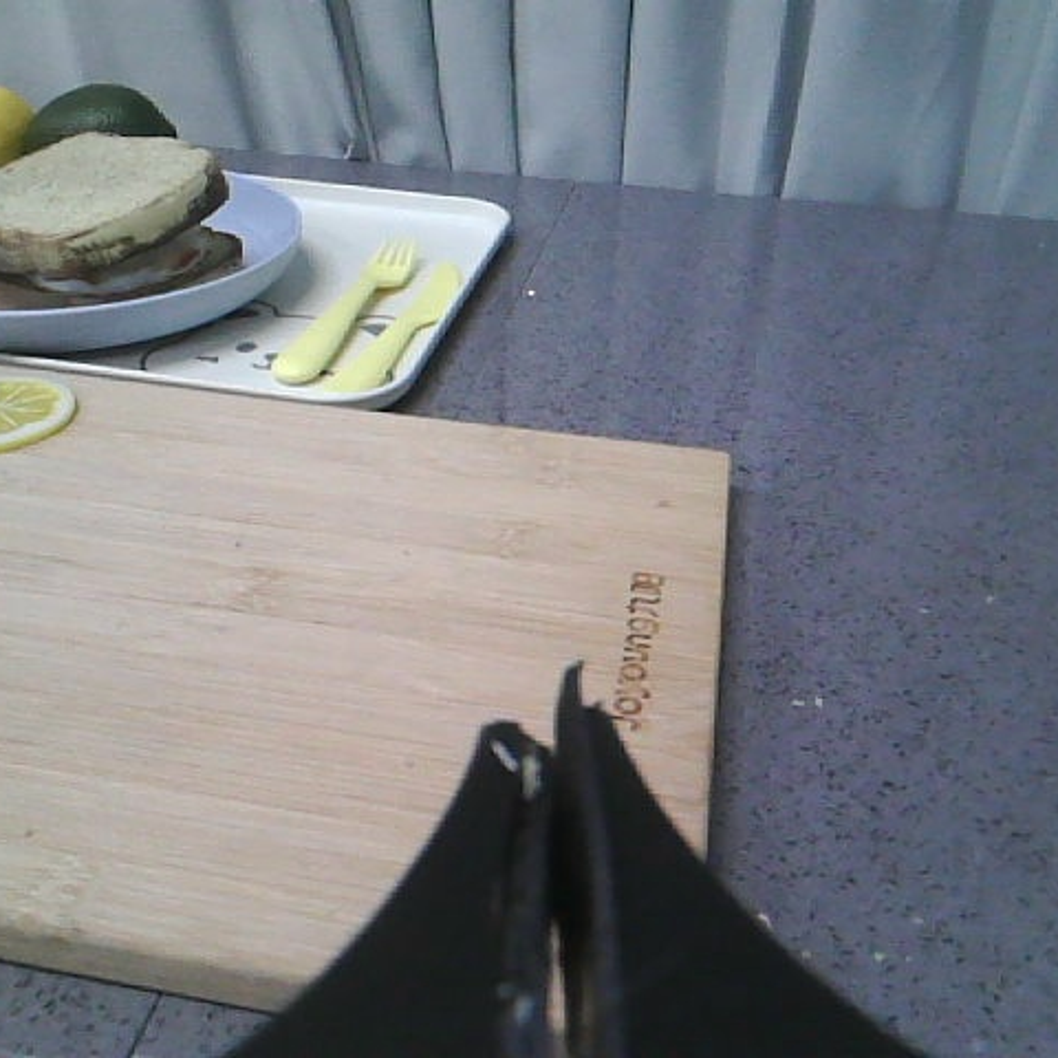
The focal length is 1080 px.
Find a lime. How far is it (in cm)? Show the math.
Pixel: (91, 109)
Edge pixels: (33, 120), (158, 107)
Size in pixels = √((158 - 33)² + (120 - 107)²) = 126 px
Real size ≈ 7.2 cm
Depth = focal length × real size / size in pixels = 1080 × 7.2 / 126 = 61.7 cm
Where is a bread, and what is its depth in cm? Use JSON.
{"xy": [82, 203], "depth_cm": 48.6}
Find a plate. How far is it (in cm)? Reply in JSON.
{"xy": [258, 214], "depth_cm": 60.3}
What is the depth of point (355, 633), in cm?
32.2
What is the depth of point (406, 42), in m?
0.72
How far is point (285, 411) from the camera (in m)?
0.43
